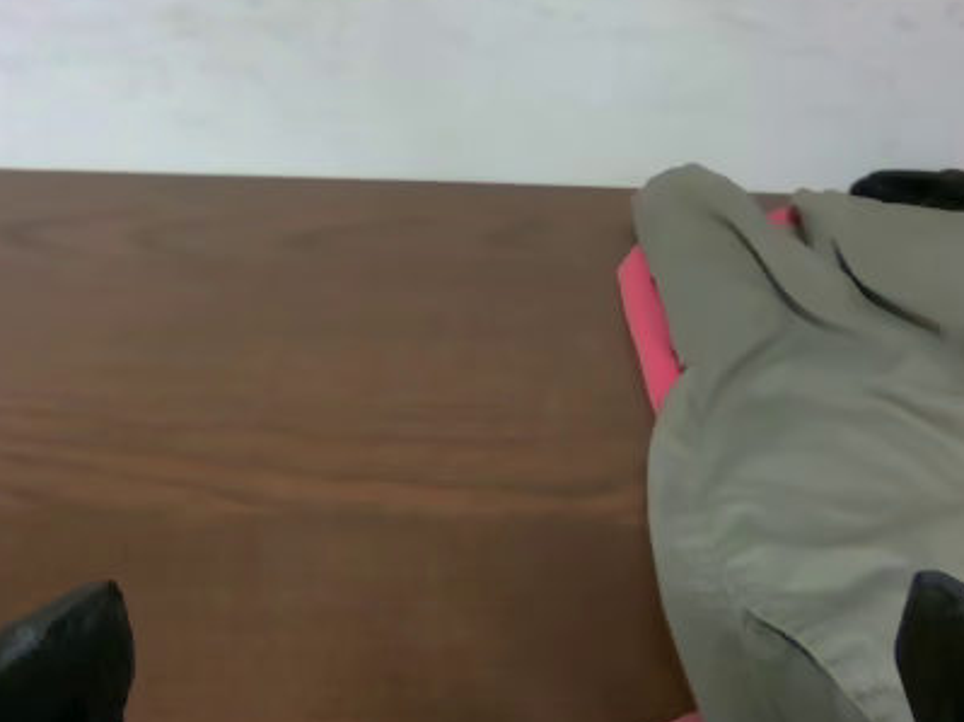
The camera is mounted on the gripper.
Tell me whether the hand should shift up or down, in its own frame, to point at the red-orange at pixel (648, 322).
down
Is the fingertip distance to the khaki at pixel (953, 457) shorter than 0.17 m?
no
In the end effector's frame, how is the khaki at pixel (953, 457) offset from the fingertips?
right by 0.181 m, then down by 0.099 m, then forward by 0.203 m
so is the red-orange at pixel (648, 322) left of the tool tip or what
no
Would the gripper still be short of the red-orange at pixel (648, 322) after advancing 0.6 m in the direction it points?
no
